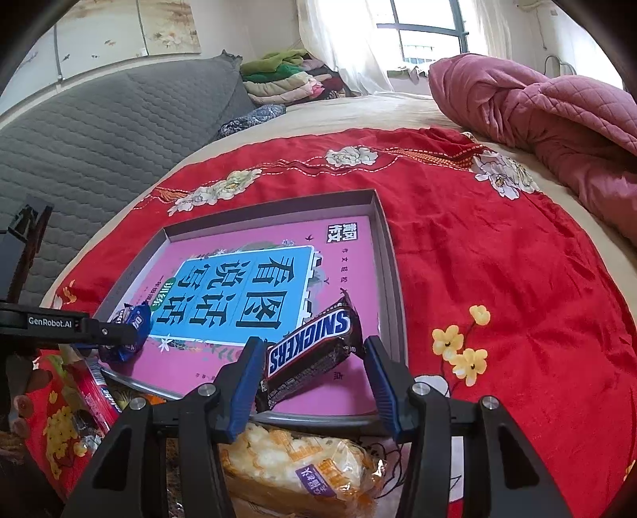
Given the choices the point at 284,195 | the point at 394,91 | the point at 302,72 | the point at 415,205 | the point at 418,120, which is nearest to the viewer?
the point at 415,205

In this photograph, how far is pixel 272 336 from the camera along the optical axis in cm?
17.3

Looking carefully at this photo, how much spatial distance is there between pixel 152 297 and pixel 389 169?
364 millimetres

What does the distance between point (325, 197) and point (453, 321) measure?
185 mm

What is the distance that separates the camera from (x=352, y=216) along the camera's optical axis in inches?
10.46

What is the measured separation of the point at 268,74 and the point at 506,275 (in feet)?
6.312

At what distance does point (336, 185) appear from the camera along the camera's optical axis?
1.053ft

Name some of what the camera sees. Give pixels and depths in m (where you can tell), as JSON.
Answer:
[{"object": "tray", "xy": [392, 287], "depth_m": 0.155}, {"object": "grey padded headboard", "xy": [100, 132]}, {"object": "pink quilt", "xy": [538, 104]}, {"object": "pale cake packet", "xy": [303, 462], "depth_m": 0.075}, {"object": "Oreo packet", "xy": [141, 320], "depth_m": 0.184}]

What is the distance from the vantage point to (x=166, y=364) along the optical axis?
0.167 m

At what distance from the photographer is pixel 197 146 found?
0.941m

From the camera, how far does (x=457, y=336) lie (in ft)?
0.456

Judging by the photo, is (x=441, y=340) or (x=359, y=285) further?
(x=359, y=285)

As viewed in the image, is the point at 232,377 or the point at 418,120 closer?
the point at 232,377

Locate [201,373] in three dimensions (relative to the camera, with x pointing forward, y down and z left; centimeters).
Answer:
(15.7, 7.0, 8.4)

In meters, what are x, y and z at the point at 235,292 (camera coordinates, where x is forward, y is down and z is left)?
(0.214, 0.012, 0.073)

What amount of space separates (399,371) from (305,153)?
469 mm

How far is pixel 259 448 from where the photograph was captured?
81mm

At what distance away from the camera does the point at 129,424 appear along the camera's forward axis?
0.162 feet
